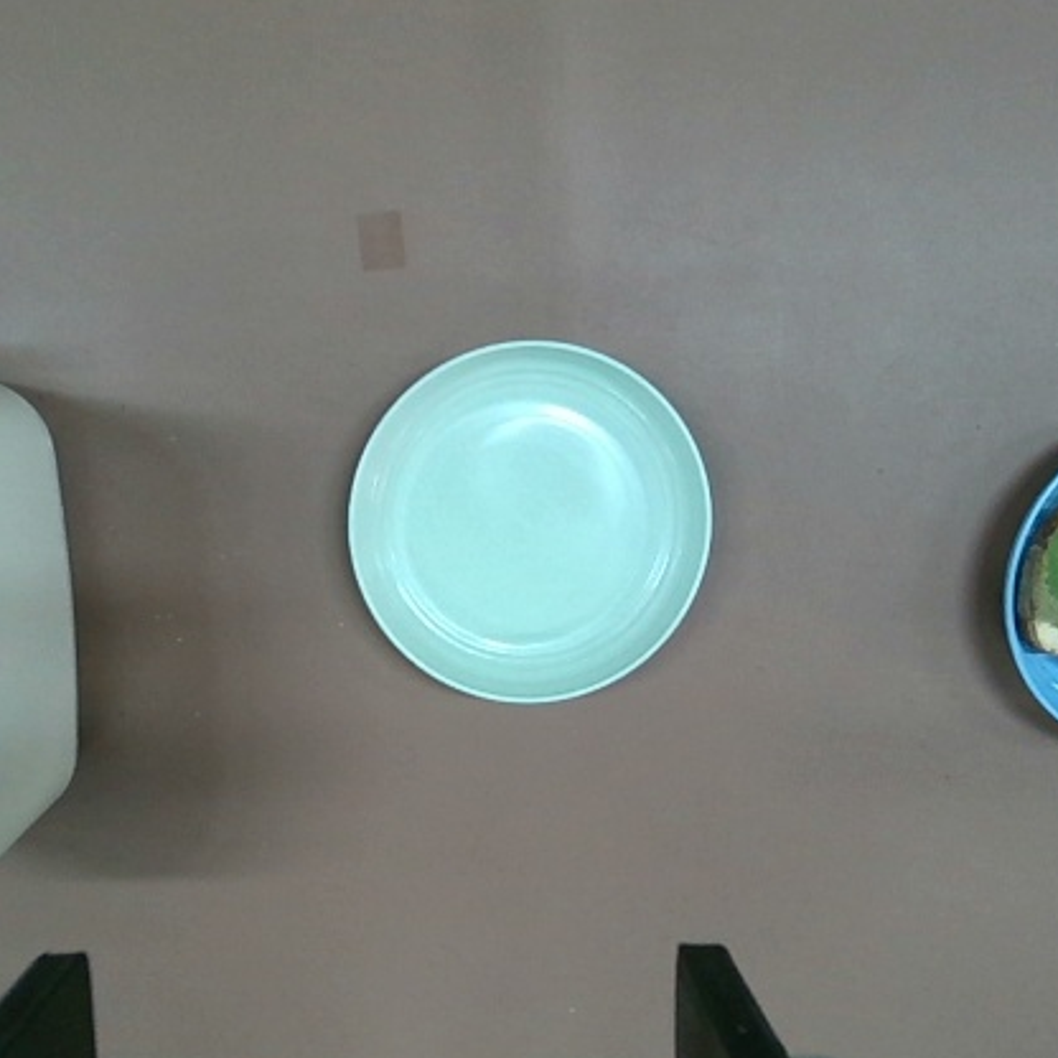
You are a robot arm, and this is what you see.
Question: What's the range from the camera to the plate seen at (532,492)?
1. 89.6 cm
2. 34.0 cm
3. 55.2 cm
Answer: 3

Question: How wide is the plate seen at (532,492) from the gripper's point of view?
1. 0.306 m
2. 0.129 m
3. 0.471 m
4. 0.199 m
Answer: 4

